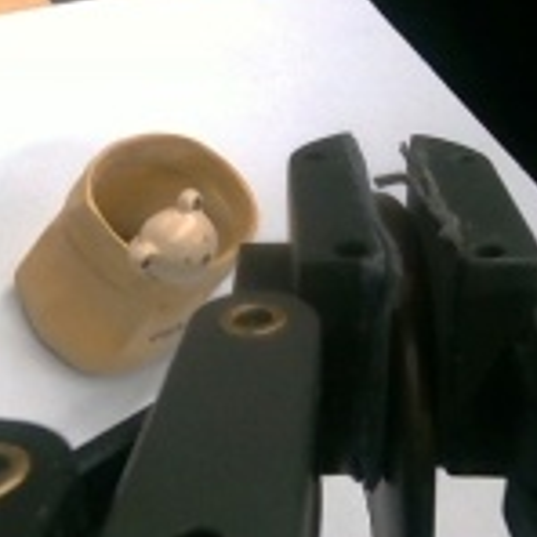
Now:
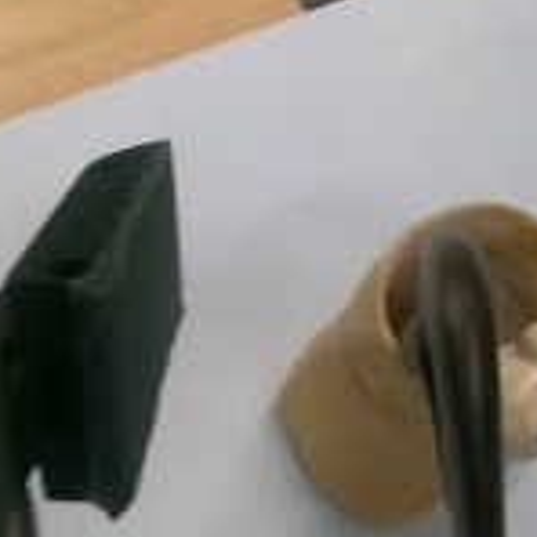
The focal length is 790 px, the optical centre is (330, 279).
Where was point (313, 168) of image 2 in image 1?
[52, 123]
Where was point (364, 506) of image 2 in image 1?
[78, 352]
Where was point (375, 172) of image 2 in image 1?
[104, 131]
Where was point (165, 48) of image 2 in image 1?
out of view
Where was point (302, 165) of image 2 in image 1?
[43, 119]
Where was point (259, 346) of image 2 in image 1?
[0, 246]
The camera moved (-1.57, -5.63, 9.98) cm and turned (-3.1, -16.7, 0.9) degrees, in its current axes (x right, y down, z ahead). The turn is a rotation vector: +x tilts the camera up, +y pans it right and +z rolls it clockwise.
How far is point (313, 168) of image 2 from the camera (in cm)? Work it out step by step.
In image 1: (52, 123)
Lens distortion: small
Without the rotation = (52, 123) rotated by (3.1, 16.7, -0.9) degrees = (289, 90)
Parallax in y = 90 − 168 = -78 px
Pixels from centre = 90 − 279 = -189 px
Depth = (focal length × move down − pixels from centre × move ahead) / parallax = (790 × (-5.63) − (-189) × 9.98) / (-78) = (-4447.7 − (-1886.22)) / (-78) = -2561.48 / (-78) = 32.8 cm
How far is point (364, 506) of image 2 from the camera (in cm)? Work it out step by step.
In image 1: (78, 352)
Lens distortion: small
Without the rotation = (78, 352) rotated by (3.1, 16.7, -0.9) degrees = (318, 308)
Parallax in y = 308 − 506 = -198 px
Pixels from centre = 308 − 279 = 29 px
Depth = (focal length × move down − pixels from centre × move ahead) / parallax = (790 × (-5.63) − 29 × 9.98) / (-198) = (-4447.7 − 289.42) / (-198) = -4737.12 / (-198) = 23.9 cm
